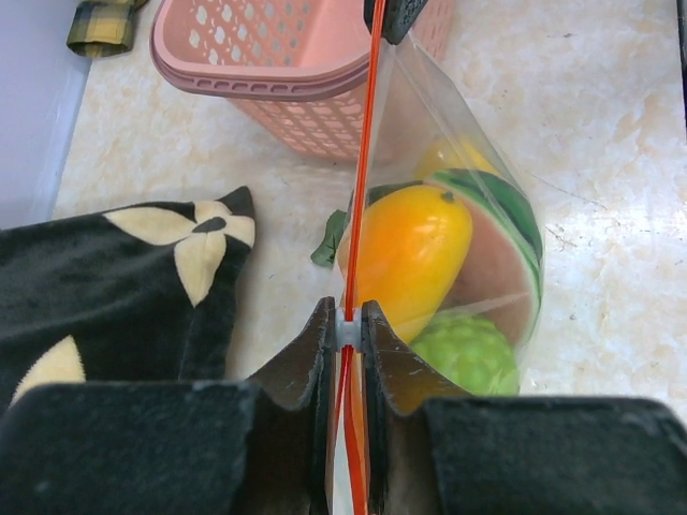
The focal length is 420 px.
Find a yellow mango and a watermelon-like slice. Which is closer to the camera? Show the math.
Yellow mango: pixel (415, 235), depth: about 21.8 cm
Watermelon-like slice: pixel (497, 284), depth: about 24.9 cm
Compare the depths: 21.8 < 24.9
Closer: yellow mango
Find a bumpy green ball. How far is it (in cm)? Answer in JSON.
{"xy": [464, 346], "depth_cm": 24.6}
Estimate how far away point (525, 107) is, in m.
0.384
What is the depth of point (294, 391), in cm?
7.4
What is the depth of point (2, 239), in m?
0.342
